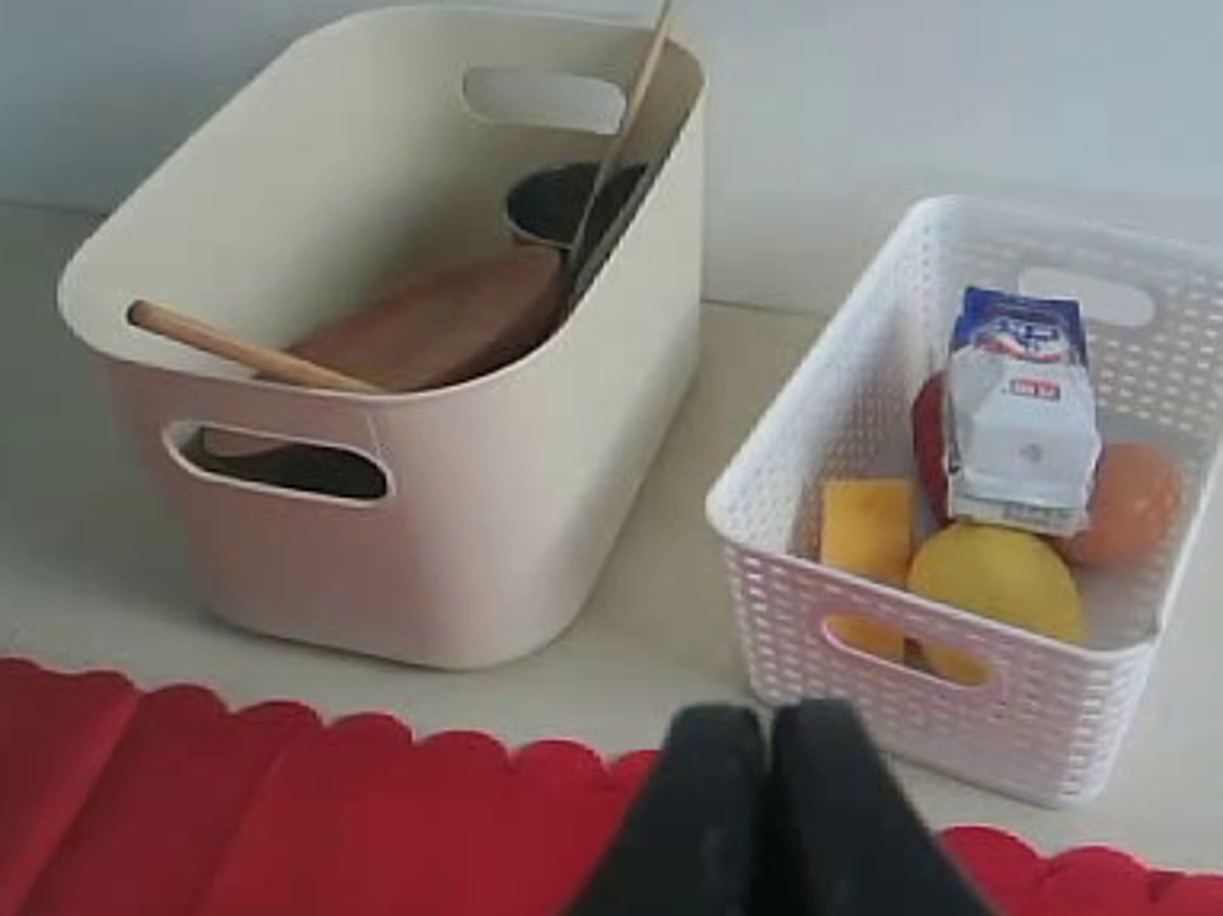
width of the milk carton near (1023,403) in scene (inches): 1.9
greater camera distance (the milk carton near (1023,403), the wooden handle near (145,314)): milk carton
